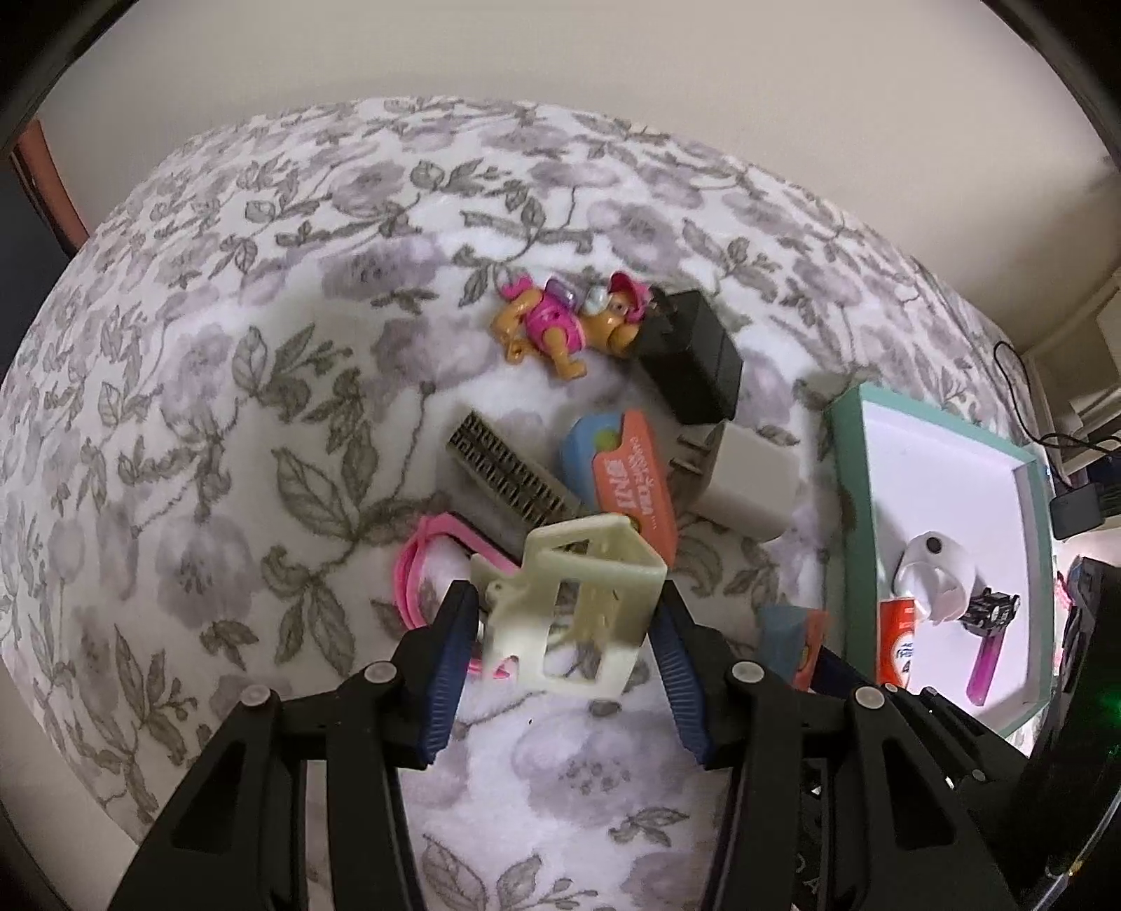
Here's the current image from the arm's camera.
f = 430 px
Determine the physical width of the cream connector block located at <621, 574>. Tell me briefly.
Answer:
Maybe 46 millimeters.
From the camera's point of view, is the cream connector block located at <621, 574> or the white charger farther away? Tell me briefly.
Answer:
The white charger is the farther one.
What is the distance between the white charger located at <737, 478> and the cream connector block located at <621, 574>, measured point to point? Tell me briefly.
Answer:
Just about 86 millimeters.
